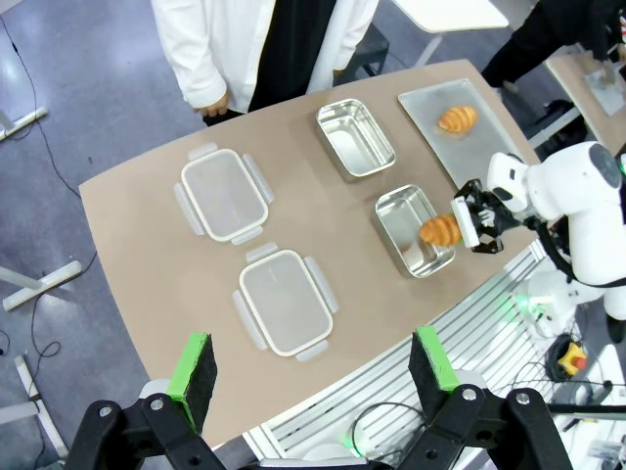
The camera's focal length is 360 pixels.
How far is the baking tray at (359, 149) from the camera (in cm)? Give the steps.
Real size: about 18.2 cm
Edges: (336, 103), (371, 173)
Apparent size = sqrt((371 - 336)^2 + (173 - 103)^2) = 78 px
Distance from the camera = focal length * real size / apparent size = 360 * 18.2 / 78 = 84.0 cm
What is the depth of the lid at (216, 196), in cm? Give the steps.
Real size: about 13.0 cm
Edges: (195, 208), (251, 179)
Apparent size = sqrt((251 - 195)^2 + (208 - 179)^2) = 63 px
Distance from the camera = focal length * real size / apparent size = 360 * 13.0 / 63 = 74.3 cm
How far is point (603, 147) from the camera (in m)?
0.362
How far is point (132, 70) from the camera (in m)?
1.697
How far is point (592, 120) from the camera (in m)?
1.338
